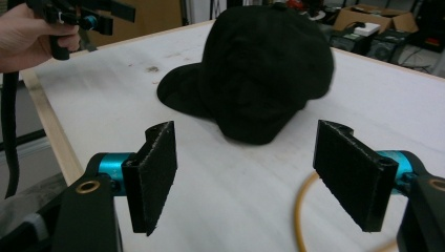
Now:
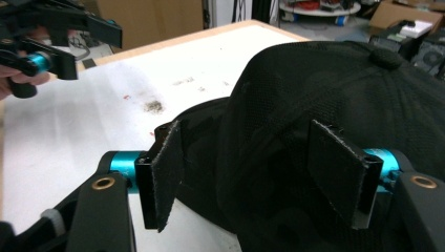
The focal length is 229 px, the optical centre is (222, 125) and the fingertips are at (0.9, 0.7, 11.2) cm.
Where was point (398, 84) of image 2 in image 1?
[284, 16]
